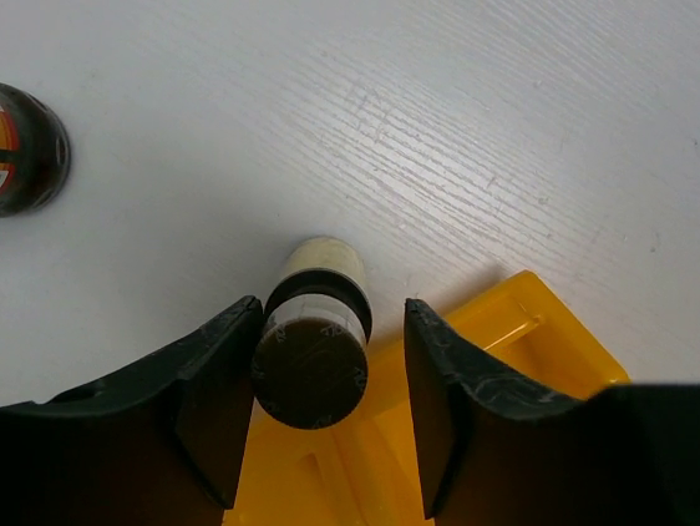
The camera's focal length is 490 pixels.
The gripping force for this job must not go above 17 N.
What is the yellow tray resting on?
The yellow tray is resting on a pale table.
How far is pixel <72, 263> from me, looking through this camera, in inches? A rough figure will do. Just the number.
10
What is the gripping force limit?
The gripping force limit is 17 N.
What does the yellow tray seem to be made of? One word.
Plastic
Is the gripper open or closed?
It is open.
